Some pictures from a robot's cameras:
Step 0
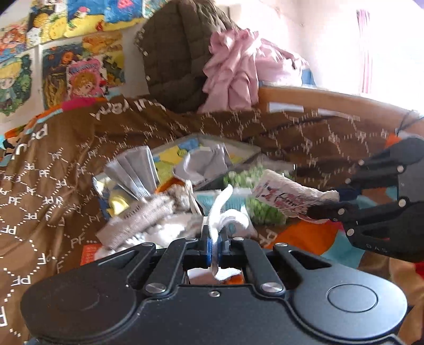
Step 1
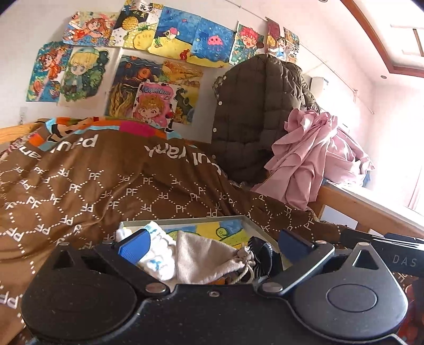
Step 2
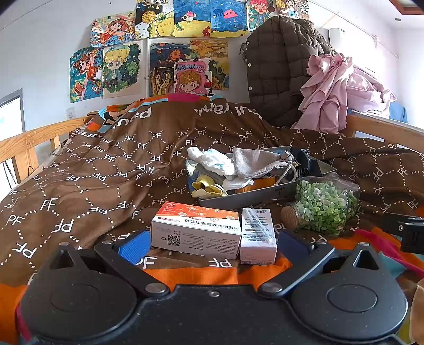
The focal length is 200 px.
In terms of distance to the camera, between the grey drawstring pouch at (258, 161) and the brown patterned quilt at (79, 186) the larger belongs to the grey drawstring pouch.
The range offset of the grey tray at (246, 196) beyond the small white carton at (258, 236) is 10.3 centimetres.
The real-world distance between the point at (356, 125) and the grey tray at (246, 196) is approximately 55.0 centimetres.
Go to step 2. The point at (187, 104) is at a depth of 84.2 centimetres.
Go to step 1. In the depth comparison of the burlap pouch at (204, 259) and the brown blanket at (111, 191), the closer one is the burlap pouch.
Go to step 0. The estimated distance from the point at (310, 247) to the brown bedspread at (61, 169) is 63.2 centimetres.
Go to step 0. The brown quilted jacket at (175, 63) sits 81.9 centimetres from the camera.
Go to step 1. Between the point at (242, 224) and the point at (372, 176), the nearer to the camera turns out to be the point at (242, 224).
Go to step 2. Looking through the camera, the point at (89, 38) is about 86.7 centimetres away.
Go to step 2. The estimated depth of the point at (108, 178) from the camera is 44.2 centimetres.
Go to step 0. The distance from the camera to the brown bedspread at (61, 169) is 44.9 centimetres.
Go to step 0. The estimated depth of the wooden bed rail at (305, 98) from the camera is 56.1 centimetres.
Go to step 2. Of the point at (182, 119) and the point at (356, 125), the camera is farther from the point at (182, 119).
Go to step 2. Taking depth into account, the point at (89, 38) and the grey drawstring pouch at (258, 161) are 140.3 centimetres apart.
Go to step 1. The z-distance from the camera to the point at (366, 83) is 194.8 centimetres.
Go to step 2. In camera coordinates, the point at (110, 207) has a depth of 34.2 centimetres.
